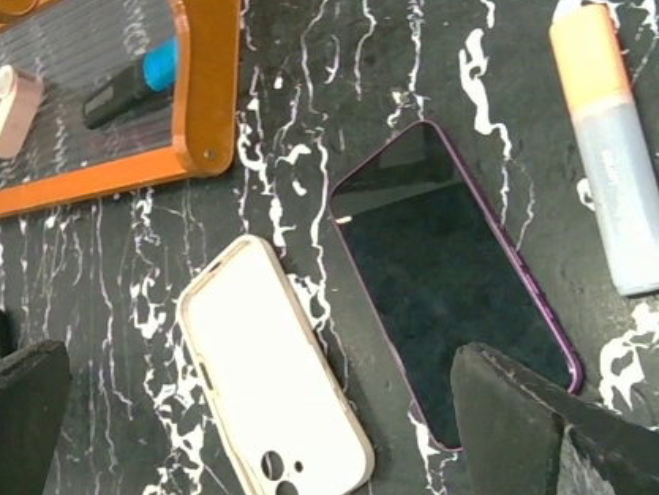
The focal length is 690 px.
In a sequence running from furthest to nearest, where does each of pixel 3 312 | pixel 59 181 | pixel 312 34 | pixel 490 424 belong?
pixel 3 312
pixel 59 181
pixel 312 34
pixel 490 424

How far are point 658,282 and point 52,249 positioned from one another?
0.42 m

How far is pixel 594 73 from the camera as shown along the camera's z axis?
0.28 metres

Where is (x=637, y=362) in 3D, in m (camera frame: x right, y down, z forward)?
(0.118, 0.045, 0.268)

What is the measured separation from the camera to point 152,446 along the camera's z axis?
16.55 inches

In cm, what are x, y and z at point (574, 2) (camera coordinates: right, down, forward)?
(10.6, -10.6, 30.7)

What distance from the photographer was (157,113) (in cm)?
44.4

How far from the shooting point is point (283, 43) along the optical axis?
16.02 inches

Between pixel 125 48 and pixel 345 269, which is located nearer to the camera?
pixel 345 269

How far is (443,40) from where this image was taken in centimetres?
34.3

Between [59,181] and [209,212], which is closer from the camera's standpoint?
[209,212]

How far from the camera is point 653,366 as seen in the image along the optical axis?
265 millimetres

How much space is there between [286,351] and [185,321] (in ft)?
0.26

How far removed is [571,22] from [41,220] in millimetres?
416

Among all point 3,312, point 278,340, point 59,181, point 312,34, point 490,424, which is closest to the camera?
point 490,424

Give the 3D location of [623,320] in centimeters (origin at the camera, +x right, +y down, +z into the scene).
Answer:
(11.5, 2.9, 27.4)

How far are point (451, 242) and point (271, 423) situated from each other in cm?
13.8

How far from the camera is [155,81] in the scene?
416 mm

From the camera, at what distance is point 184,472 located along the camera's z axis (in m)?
0.40

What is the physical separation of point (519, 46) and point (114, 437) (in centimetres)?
33.9

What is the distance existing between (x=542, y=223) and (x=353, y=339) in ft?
0.35

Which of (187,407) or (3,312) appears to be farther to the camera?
(3,312)

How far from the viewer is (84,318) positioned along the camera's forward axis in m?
0.48
